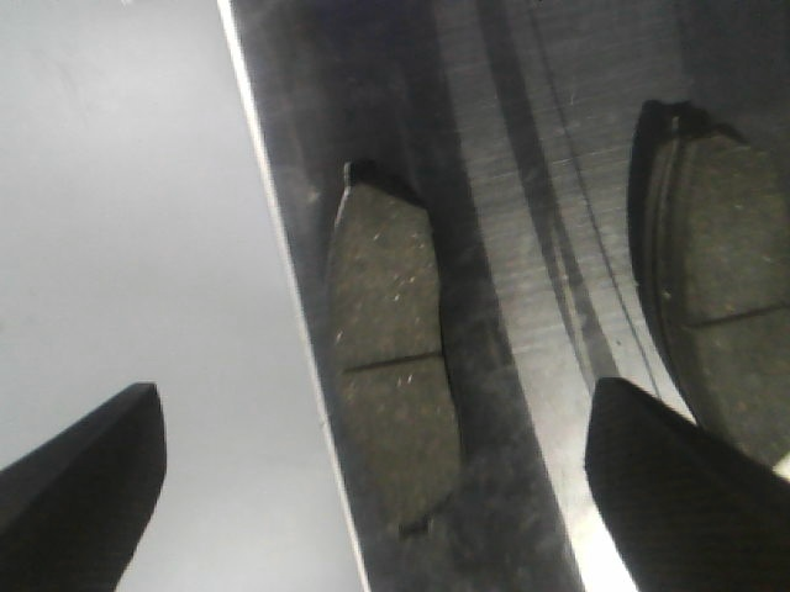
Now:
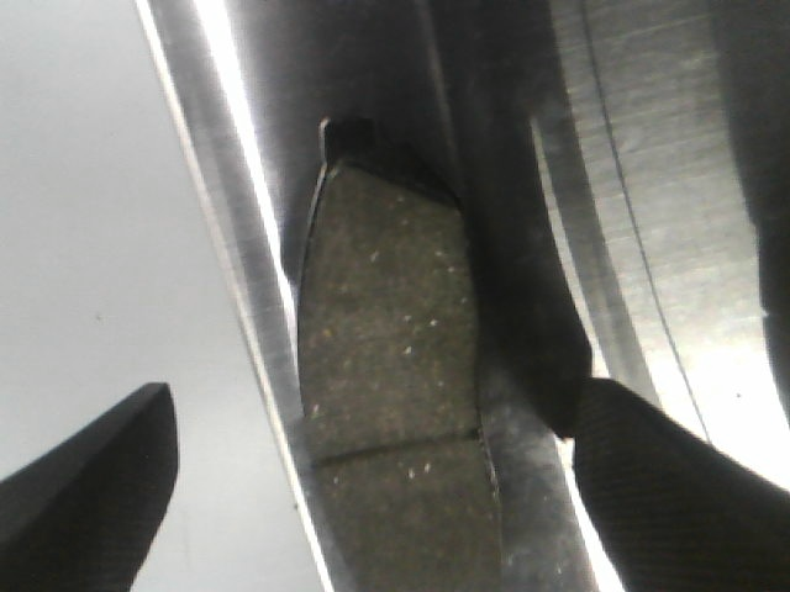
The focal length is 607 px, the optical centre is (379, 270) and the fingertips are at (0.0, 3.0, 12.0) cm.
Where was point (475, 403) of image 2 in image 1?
[440, 335]
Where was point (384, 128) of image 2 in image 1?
[383, 166]
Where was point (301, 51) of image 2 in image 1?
[334, 124]
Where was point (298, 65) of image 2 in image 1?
[332, 132]
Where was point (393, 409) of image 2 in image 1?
[387, 337]
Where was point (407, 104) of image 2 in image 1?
[397, 152]
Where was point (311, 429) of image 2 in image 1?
[336, 350]
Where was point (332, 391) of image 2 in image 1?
[350, 324]
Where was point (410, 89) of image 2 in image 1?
[398, 144]
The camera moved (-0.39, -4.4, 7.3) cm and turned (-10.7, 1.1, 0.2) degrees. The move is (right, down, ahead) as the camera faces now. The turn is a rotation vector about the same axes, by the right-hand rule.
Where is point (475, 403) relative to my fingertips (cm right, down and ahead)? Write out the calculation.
Match in image 1: (440, 335)
Lens distortion: small
Without the rotation = (440, 335) rotated by (10.7, -1.1, -0.2) degrees = (428, 221)
Parallax in y = 221 − 403 = -182 px
Pixels from centre = 221 − 270 = -49 px
Depth = (focal length × move down − pixels from centre × move ahead) ÷ parallax = (607 × (-4.4) − (-49) × 7.3) ÷ (-182) = (-2670.8 − (-357.7)) ÷ (-182) = -2313.1 ÷ (-182) = 12.7 cm
Right of the camera = (x − centre x) × depth ÷ focal length = (475 − 379) × 12.7 ÷ 607 = 2.0 cm
Down from the camera = (y − centre y) × depth ÷ focal length = (403 − 270) × 12.7 ÷ 607 = 2.8 cm
From the fingertips = (right, down, depth) − fingertips = (2.0, 2.8, 12.7) − (0.0, 3.0, 12.0) = (2.0, -0.2, 0.7) cm
Is that point where the fingertips would close? maybe
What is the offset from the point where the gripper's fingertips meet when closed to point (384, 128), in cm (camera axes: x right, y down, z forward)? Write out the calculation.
Match in image 1: (383, 166)
Lens distortion: small
Without the rotation = (383, 166) rotated by (10.7, -1.1, -0.2) degrees = (371, 44)
Parallax in y = 44 − 128 = -84 px
Pixels from centre = 44 − 270 = -226 px
Depth = (focal length × move down − pixels from centre × move ahead) ÷ parallax = (607 × (-4.4) − (-226) × 7.3) ÷ (-84) = (-2670.8 − (-1649.8)) ÷ (-84) = -1021 ÷ (-84) = 12.2 cm
Right of the camera = (x − centre x) × depth ÷ focal length = (384 − 379) × 12.2 ÷ 607 = 0.1 cm
Down from the camera = (y − centre y) × depth ÷ focal length = (128 − 270) × 12.2 ÷ 607 = -2.9 cm
From the fingertips = (right, down, depth) − fingertips = (0.1, -2.9, 12.2) − (0.0, 3.0, 12.0) = (0.1, -5.9, 0.2) cm
Is that point where the fingertips would close? no
